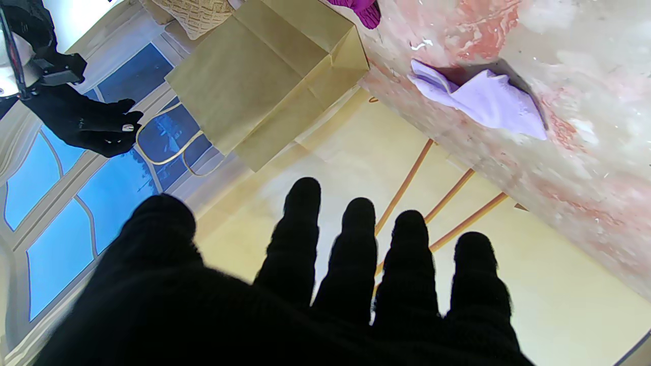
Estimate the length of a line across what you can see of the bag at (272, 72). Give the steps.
Real span: about 23.3 cm
Endpoints: (225, 20), (315, 120)
Span in the image = sqrt((315 - 225)^2 + (120 - 20)^2) = 135 px
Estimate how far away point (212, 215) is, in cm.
61.7
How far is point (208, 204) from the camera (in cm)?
62.0
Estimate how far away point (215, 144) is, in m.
0.402
